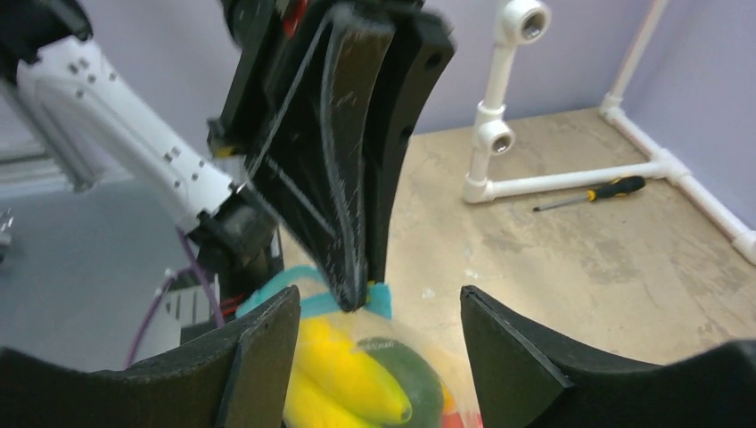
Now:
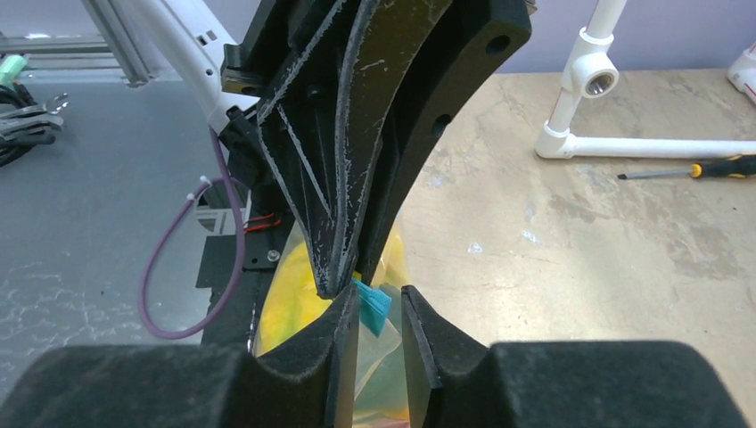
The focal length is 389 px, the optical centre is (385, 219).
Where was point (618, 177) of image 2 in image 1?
[533, 210]
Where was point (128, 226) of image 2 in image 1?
[98, 332]
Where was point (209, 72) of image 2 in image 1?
[178, 183]
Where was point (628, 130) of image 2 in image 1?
[534, 169]
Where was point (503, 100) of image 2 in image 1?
[428, 157]
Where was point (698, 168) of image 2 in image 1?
[592, 193]
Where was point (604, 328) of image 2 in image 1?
hidden
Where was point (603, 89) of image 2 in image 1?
[505, 146]
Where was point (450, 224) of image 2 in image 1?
[403, 275]
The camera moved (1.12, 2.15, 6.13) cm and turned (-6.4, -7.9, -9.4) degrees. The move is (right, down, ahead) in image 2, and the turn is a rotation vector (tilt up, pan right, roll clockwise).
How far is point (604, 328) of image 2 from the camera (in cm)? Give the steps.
In image 1: hidden, so can't triangulate
Estimated depth: about 39.4 cm
